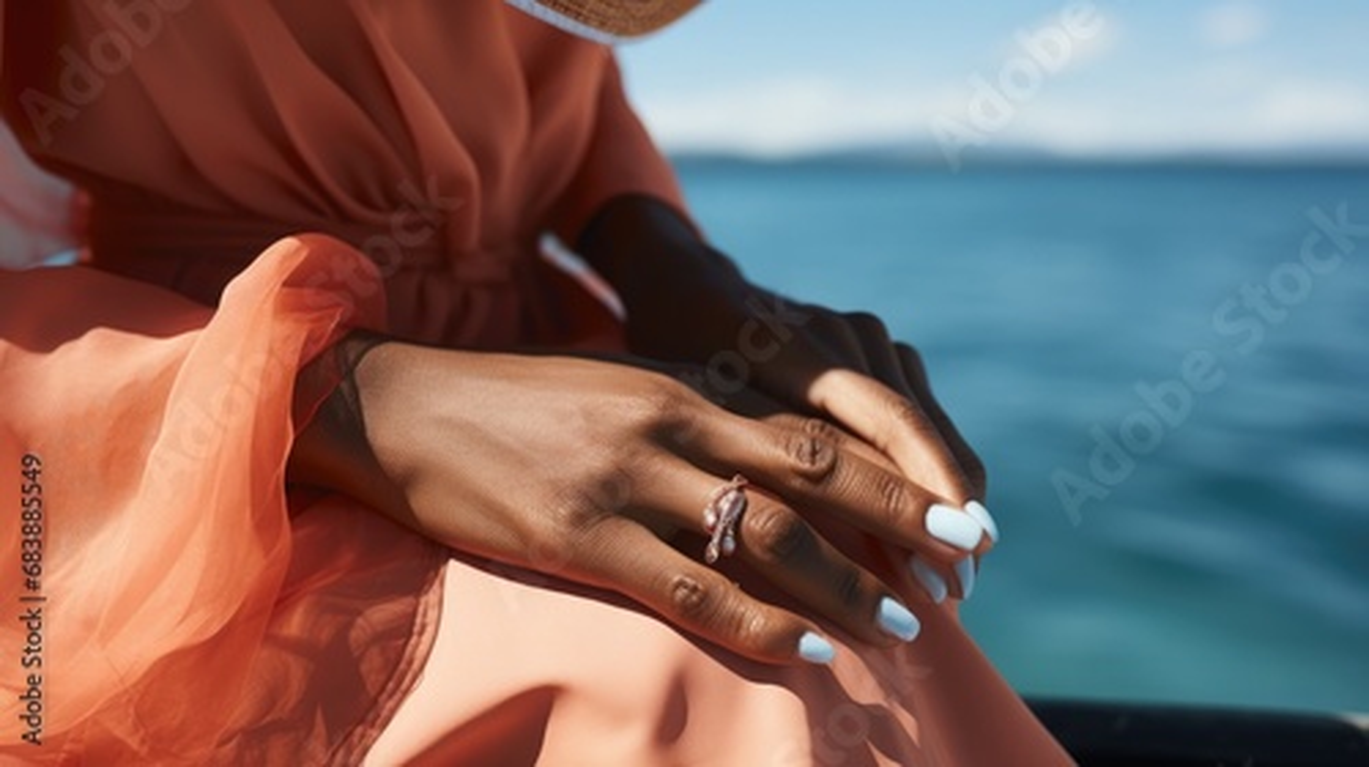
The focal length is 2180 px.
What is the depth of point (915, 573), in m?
0.579
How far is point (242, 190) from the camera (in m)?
0.622
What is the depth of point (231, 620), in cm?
54.2
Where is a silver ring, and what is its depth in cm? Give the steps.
Position in the image: (724, 519)
Edges: (710, 562), (737, 475)
Apparent size = √((737 − 710)² + (562 − 475)²) = 91 px
Actual size ≈ 2.3 cm
Distance from the camera = focal length × actual size / apparent size = 2180 × 2.3 / 91 = 55.1 cm
